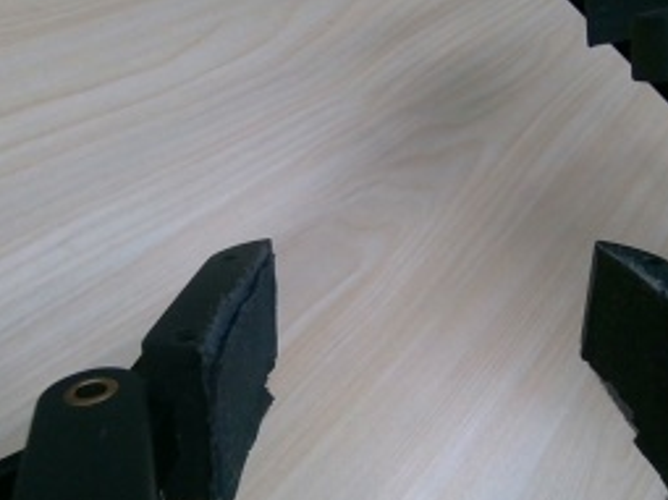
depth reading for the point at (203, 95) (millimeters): 280
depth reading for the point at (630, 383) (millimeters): 84
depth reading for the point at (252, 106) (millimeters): 288
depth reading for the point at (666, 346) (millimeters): 75
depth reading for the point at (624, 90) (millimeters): 428
